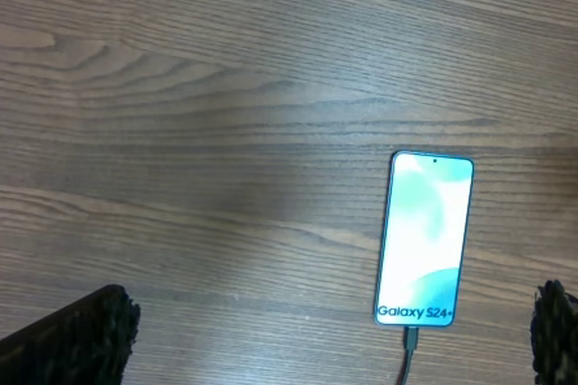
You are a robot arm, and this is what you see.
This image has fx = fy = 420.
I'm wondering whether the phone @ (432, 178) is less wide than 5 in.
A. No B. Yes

B.

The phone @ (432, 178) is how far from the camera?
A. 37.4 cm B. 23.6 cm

A.

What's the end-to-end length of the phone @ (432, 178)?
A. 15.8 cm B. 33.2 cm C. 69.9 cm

A.

